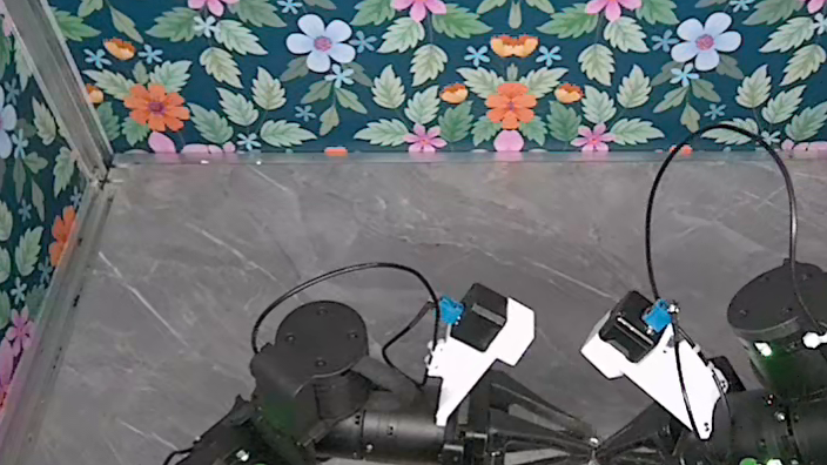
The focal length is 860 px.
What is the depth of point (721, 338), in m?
1.039
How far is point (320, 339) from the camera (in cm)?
53.3
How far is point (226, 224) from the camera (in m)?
1.160
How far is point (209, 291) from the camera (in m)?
1.092
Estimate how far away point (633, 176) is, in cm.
122.2
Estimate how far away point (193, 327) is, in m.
1.058
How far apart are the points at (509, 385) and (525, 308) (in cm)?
6.8
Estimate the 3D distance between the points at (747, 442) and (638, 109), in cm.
76.3
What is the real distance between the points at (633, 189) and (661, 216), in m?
0.059
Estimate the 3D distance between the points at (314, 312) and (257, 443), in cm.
10.0
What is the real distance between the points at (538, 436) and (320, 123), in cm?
76.0
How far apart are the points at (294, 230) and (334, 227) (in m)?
0.053
